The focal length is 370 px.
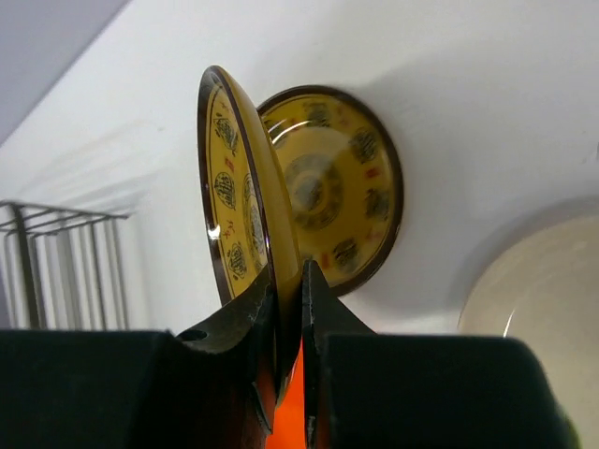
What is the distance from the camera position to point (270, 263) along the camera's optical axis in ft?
0.376

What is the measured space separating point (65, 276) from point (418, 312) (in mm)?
484

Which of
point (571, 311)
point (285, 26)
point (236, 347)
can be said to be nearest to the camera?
point (236, 347)

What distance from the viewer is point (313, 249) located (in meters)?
0.270

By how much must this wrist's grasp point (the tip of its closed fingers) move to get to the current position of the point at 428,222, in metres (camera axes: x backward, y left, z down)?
(-0.079, -0.081, -0.019)

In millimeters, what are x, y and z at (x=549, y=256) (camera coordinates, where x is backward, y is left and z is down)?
(-193, -128, 19)

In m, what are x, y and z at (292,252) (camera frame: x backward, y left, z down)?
(-0.121, 0.005, 0.010)

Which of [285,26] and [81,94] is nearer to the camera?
[285,26]

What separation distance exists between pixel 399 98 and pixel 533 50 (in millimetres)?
75

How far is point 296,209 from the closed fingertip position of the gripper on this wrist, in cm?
13.0

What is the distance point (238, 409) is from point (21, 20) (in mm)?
493

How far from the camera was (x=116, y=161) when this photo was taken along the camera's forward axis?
41.7 cm

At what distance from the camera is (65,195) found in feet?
1.603

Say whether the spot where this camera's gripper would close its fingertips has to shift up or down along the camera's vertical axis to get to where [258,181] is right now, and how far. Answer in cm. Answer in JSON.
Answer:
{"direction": "up", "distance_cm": 3.2}

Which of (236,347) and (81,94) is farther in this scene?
(81,94)

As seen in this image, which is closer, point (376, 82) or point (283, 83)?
point (376, 82)

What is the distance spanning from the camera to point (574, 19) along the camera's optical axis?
0.600ft

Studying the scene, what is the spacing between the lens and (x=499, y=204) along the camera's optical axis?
8.09 inches

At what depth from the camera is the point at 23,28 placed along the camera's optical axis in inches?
15.43

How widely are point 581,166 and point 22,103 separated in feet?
2.133

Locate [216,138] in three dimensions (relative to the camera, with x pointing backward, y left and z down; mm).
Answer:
(-200, 50, -45)

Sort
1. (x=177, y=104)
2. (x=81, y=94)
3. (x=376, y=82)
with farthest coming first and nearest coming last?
(x=81, y=94)
(x=177, y=104)
(x=376, y=82)

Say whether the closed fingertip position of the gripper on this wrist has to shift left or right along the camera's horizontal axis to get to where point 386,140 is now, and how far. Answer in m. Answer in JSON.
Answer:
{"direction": "right", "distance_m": 0.054}

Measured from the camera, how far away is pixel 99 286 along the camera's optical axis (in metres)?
0.449

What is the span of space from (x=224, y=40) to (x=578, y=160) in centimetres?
27.8

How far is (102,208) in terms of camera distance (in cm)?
43.9

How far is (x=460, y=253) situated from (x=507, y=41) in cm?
12.1
